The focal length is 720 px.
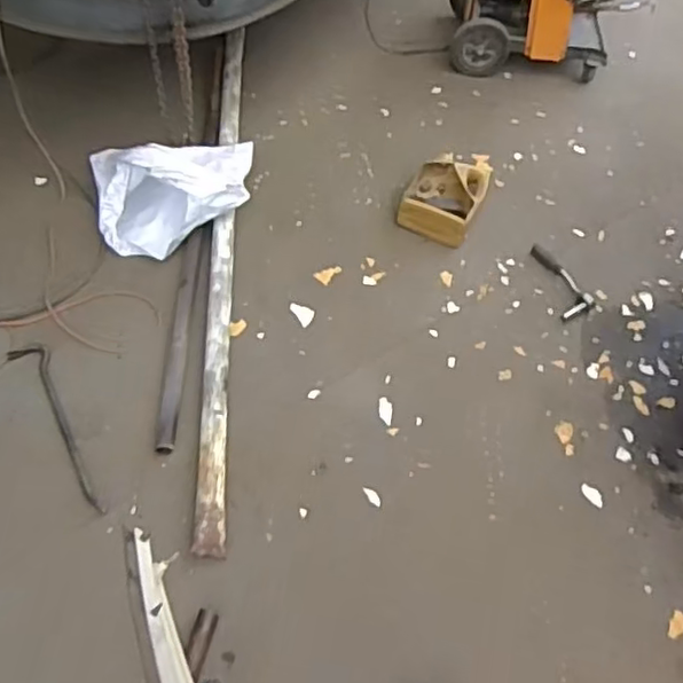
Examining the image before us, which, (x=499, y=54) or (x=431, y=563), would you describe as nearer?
(x=431, y=563)

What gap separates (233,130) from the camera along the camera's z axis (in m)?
2.222

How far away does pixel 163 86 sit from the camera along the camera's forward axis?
195.4 centimetres

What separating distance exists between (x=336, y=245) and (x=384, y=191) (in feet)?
0.901

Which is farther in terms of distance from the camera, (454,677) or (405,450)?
(405,450)

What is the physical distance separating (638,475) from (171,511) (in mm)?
1075

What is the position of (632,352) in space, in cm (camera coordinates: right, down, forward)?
(75.7, 3.1, 189.0)

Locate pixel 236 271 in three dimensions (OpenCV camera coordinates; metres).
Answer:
(-0.277, -0.182, 1.894)

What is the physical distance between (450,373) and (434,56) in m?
1.334

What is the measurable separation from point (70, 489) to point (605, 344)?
135.8 cm

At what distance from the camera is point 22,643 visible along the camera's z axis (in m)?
1.341

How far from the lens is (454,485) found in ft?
5.359

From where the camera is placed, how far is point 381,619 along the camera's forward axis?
1.524m

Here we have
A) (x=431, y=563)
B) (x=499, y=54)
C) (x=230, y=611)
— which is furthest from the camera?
(x=499, y=54)

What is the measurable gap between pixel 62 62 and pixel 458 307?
48.77 inches

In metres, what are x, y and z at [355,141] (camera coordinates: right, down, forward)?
(0.042, -0.626, 2.284)

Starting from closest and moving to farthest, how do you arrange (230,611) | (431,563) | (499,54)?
(230,611)
(431,563)
(499,54)

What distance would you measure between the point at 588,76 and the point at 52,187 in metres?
1.801

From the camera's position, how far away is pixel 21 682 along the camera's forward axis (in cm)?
130.2

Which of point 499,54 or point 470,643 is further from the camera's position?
point 499,54

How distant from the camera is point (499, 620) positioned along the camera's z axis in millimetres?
1505

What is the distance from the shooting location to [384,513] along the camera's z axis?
159.9 centimetres

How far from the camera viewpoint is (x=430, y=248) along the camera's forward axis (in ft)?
6.716
